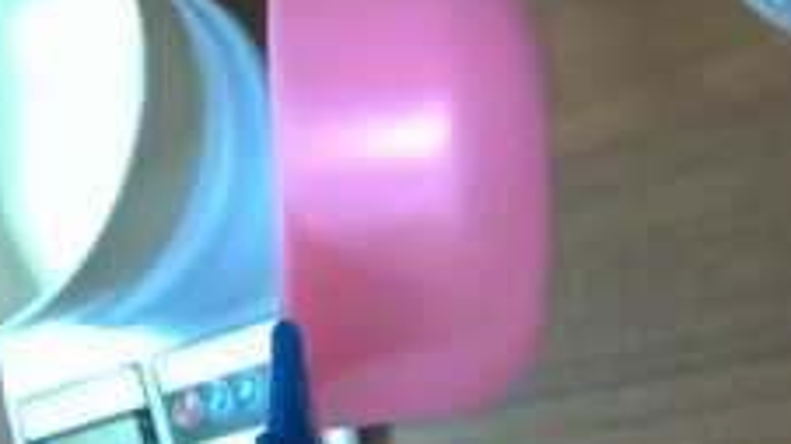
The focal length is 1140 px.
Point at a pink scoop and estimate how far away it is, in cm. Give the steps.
Pixel: (404, 68)
Edges: (277, 169), (547, 155)
Span in pixels = √((547 - 277)² + (169 - 155)²) = 270 px
Real span ≈ 3.4 cm
Distance = focal length · real span / span in pixels = 1140 · 3.4 / 270 = 14.4 cm
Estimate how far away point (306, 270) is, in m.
0.133
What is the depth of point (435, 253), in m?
0.134
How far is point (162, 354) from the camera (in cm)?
44.0
